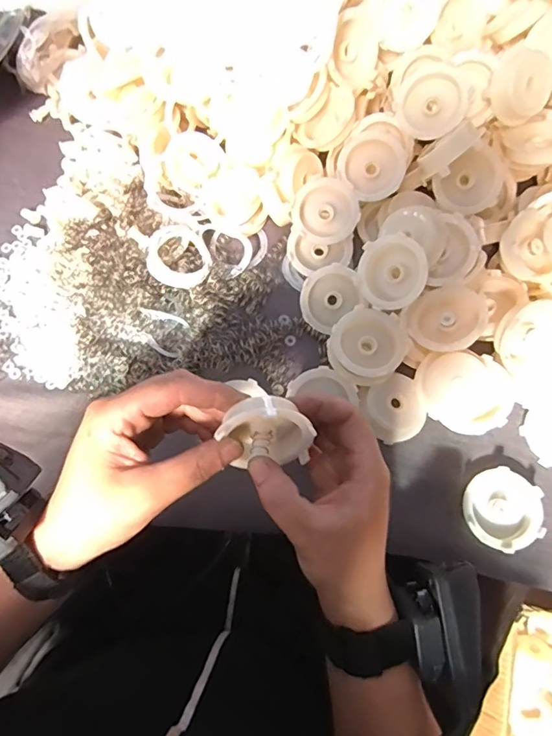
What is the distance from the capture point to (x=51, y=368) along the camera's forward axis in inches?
15.38

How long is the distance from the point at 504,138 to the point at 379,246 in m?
0.15

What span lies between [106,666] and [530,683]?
62.9 centimetres

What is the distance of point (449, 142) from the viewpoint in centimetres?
34.6

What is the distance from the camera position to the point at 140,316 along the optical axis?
0.38 m

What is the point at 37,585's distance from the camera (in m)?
0.24

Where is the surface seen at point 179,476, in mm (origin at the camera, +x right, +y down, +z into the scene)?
(-48, 54, 236)

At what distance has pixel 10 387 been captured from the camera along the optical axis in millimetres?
388

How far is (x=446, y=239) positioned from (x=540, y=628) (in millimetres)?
652

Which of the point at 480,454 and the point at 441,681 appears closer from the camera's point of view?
the point at 441,681

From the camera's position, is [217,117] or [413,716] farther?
[217,117]

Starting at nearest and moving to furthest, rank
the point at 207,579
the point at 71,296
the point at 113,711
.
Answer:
the point at 113,711, the point at 71,296, the point at 207,579

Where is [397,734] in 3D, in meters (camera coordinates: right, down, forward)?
(0.065, 0.197, 0.253)

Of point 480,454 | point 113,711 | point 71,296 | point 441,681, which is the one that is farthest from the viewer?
point 71,296

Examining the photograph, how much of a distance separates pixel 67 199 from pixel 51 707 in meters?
0.40

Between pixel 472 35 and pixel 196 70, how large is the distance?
0.792 feet

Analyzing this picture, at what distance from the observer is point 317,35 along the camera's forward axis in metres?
0.37

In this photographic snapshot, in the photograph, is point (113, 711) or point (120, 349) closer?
point (113, 711)

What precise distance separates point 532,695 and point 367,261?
691mm

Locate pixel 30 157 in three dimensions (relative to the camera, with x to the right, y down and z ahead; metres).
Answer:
(-0.238, -0.204, 0.457)

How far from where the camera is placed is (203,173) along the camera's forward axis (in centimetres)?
41.5

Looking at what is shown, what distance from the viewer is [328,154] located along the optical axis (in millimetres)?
399

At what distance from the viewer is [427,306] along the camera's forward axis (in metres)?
0.36
